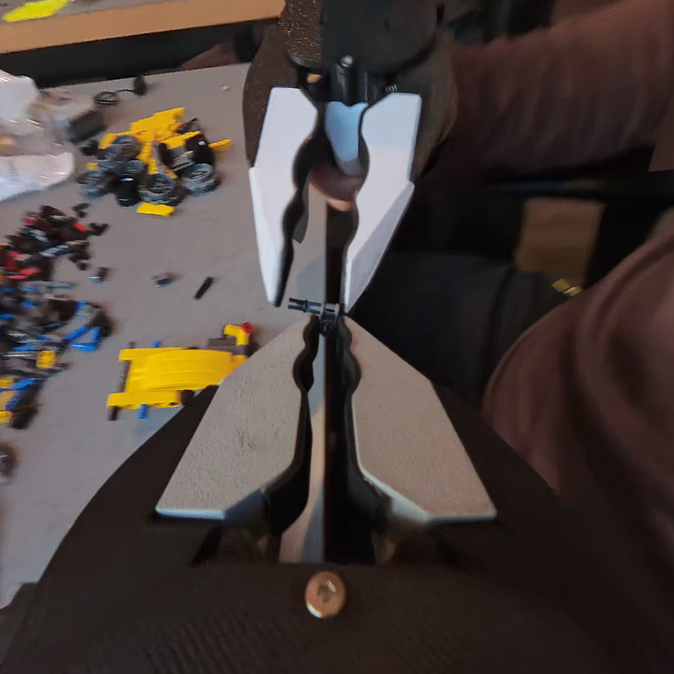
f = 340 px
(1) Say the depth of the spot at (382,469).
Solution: 71 mm
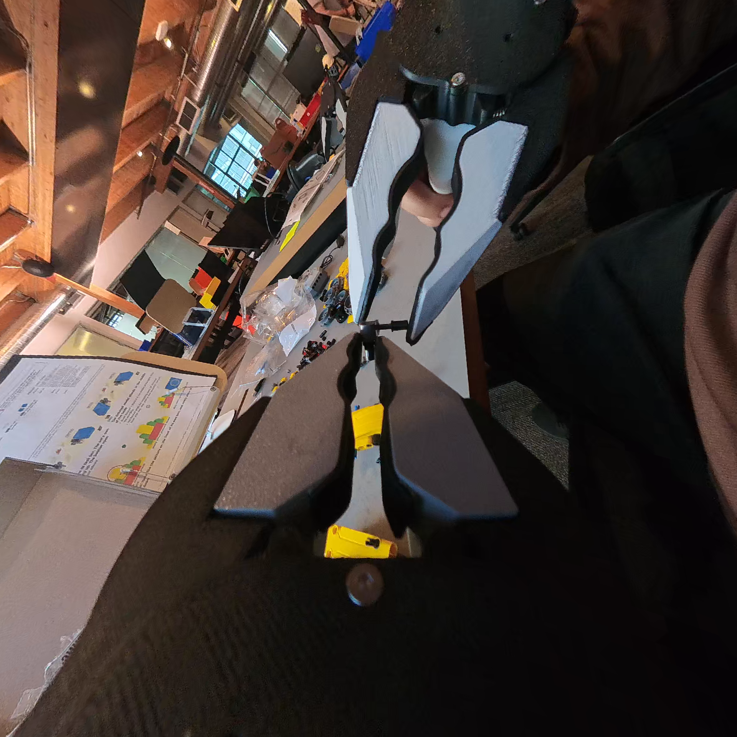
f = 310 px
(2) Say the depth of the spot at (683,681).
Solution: 166 mm
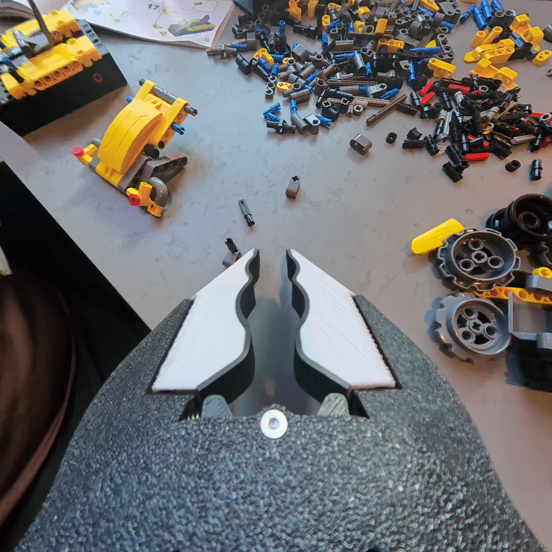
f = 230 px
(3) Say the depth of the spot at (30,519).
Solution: 189 mm
